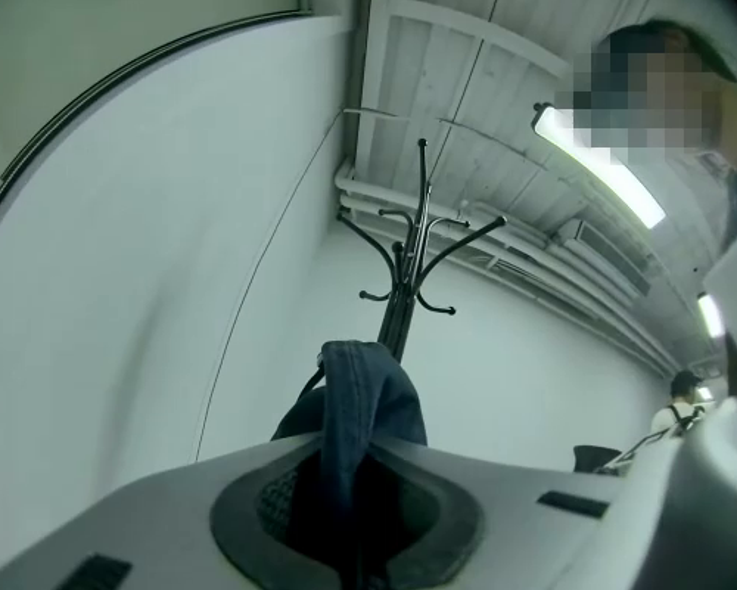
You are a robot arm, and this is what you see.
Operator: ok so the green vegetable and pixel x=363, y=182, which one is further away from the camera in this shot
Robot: I don't see any green vegetable in this image.
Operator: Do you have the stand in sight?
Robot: Yes.
